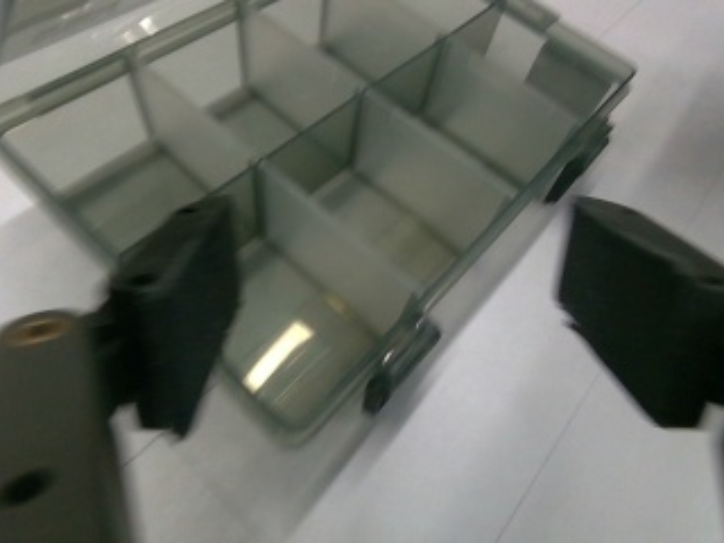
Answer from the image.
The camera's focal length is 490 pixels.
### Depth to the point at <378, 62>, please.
It's 222mm away.

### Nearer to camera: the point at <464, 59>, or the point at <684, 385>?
The point at <684, 385> sits closer.

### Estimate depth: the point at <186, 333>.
Estimated at 80mm.

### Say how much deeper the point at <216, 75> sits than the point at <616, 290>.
The point at <216, 75> sits 125mm further back.

